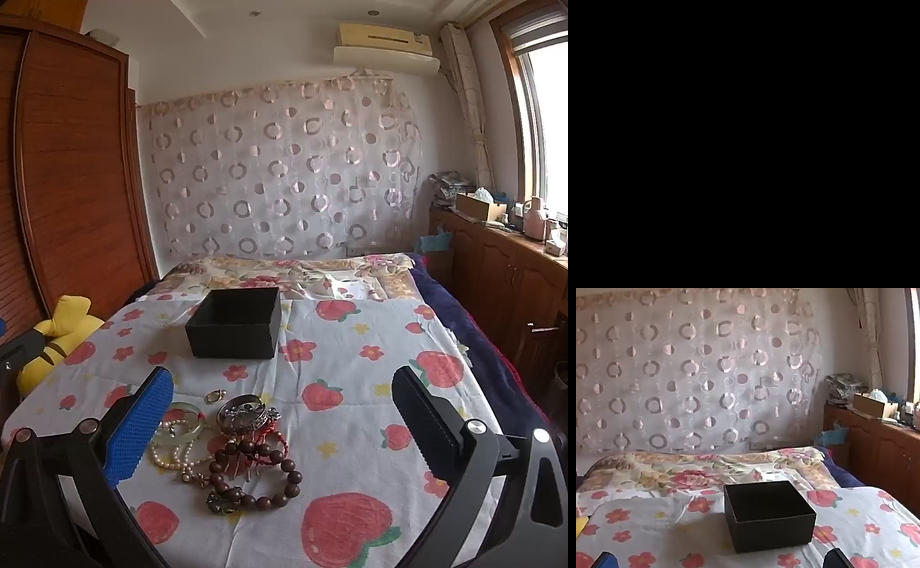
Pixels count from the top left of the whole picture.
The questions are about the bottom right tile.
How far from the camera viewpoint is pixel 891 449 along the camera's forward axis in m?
1.57

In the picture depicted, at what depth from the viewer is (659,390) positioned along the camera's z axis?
2.06 metres

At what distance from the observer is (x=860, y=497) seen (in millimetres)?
533

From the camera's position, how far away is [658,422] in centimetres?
211.7

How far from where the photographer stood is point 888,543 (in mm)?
366

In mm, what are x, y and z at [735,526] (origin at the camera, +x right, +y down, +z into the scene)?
(-16, 140, 339)

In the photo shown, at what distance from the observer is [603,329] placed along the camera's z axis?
181.6cm

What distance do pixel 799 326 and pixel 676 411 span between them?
4.520 feet

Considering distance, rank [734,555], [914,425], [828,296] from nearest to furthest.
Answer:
[734,555], [914,425], [828,296]

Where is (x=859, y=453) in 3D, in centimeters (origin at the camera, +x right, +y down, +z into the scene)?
(91.5, 17.0, 192.9)

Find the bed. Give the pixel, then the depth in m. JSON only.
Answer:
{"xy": [865, 522], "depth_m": 0.435}

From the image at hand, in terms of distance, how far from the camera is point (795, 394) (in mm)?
2342

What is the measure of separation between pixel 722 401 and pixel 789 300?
1.17 metres

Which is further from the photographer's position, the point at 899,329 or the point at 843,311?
the point at 843,311

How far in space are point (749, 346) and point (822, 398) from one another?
85.9 cm

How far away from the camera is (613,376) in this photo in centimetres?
193.1

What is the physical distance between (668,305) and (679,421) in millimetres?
1045

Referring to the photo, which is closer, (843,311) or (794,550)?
(794,550)
